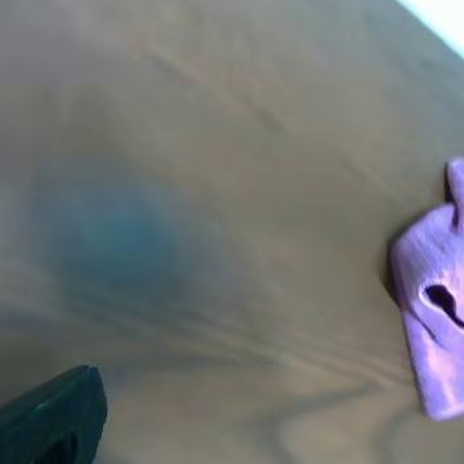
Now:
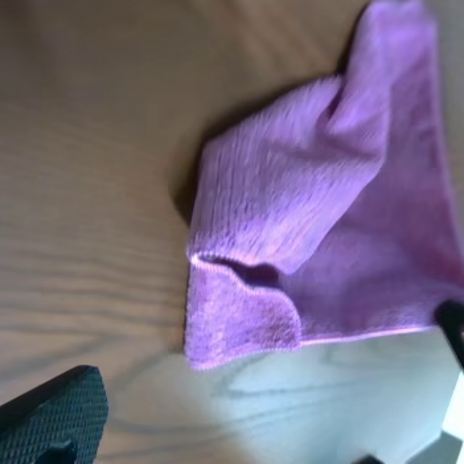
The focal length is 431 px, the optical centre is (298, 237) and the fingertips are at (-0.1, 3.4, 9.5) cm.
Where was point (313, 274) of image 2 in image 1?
out of view
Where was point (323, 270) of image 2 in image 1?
out of view
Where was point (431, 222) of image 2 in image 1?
out of view
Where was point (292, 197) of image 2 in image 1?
[463, 256]
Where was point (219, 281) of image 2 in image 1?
[432, 338]
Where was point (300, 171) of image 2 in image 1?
[460, 240]
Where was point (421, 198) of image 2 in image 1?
out of view
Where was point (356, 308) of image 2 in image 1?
out of view
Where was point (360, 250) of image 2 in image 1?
out of view
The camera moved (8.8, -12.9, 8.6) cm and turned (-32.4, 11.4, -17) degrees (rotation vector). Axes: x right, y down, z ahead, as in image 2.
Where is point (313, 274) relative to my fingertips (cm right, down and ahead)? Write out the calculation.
In image 1: out of view, so can't triangulate
Depth by eye: about 31.9 cm
Right of the camera = (x - centre x) * depth / focal length = (313 - 298) * 31.9 / 431 = 1.1 cm
Down from the camera = (y - centre y) * depth / focal length = (274 - 237) * 31.9 / 431 = 2.7 cm
From the fingertips = (right, down, depth) - fingertips = (1.1, 2.7, 31.9) - (-0.1, 3.4, 9.5) = (1.2, -0.7, 22.4) cm
Between the fingers? no
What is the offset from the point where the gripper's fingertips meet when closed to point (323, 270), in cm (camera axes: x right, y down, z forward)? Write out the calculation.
In image 1: out of view, so can't triangulate
Depth by eye: about 32.2 cm
Right of the camera = (x - centre x) * depth / focal length = (323 - 298) * 32.2 / 431 = 1.9 cm
Down from the camera = (y - centre y) * depth / focal length = (270 - 237) * 32.2 / 431 = 2.5 cm
From the fingertips = (right, down, depth) - fingertips = (1.9, 2.5, 32.2) - (-0.1, 3.4, 9.5) = (2.0, -0.9, 22.7) cm
Between the fingers? no
